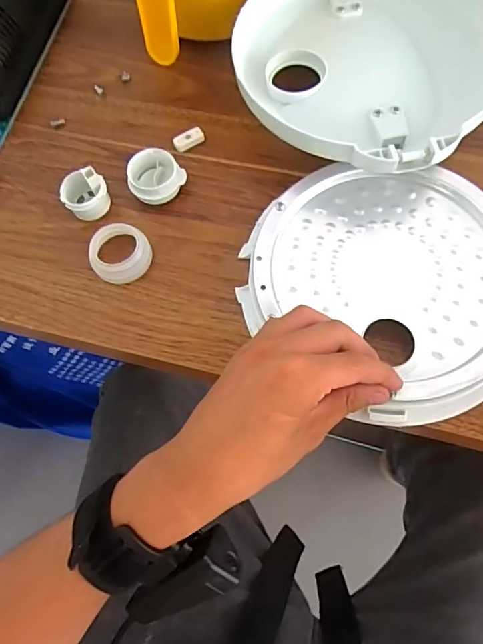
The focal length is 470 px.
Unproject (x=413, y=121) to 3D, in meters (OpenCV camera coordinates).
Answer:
(0.132, -0.153, 0.356)

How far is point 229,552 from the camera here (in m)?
0.279

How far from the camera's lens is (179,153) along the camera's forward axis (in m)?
0.389

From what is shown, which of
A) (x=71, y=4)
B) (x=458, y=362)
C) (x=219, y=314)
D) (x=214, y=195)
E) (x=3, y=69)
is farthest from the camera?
(x=71, y=4)

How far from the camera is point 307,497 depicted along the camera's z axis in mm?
982

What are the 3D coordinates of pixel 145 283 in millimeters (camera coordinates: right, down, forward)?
(-72, -29, 350)

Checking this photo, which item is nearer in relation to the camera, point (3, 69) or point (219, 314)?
point (219, 314)

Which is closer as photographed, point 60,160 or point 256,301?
point 256,301

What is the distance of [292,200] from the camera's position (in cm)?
34.3

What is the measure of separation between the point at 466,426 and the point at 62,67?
46.0 cm

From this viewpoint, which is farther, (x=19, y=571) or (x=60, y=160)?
(x=60, y=160)

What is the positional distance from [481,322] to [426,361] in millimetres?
49

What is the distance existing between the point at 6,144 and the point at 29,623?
0.367 metres

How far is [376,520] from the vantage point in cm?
91.6

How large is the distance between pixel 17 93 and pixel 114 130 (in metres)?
0.103

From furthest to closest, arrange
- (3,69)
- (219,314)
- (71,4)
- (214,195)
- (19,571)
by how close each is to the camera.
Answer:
(71,4), (3,69), (214,195), (219,314), (19,571)

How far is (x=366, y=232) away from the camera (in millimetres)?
339

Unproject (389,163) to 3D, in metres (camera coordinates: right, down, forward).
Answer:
(0.099, -0.106, 0.312)

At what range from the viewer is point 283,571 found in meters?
0.458

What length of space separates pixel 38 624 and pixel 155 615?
0.222 feet

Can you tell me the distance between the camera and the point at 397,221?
1.117 ft

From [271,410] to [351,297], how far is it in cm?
12.2

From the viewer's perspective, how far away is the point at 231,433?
0.785ft
